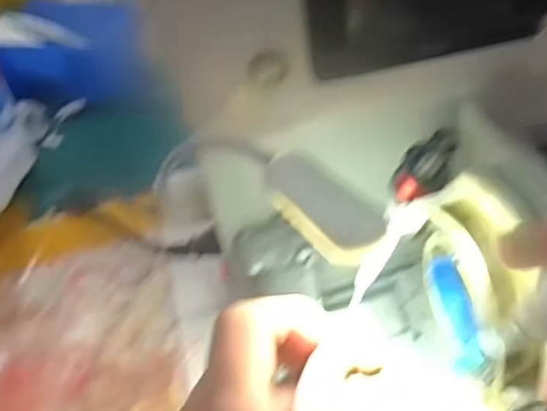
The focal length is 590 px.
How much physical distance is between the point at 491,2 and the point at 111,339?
37.6cm

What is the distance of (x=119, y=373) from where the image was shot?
0.469m

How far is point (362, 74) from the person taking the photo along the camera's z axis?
306mm

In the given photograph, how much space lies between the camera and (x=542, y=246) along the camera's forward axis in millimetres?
187

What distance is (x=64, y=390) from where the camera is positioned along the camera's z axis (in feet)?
1.527

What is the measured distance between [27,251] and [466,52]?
435 mm

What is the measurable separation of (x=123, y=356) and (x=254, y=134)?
0.808 ft

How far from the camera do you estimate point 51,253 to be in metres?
0.570

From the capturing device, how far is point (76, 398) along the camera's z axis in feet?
1.509

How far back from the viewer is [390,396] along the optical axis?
38.6 cm

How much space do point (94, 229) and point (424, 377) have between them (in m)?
0.329

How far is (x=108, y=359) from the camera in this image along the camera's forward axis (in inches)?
18.91

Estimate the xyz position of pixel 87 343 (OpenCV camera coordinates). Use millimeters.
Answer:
(-137, 105, 494)

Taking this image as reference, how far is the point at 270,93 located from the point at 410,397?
22.1cm

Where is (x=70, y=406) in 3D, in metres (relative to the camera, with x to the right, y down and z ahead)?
(-0.136, 0.139, 0.455)

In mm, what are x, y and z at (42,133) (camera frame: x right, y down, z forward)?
(-244, -81, 700)

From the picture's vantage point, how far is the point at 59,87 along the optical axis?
2.510 ft
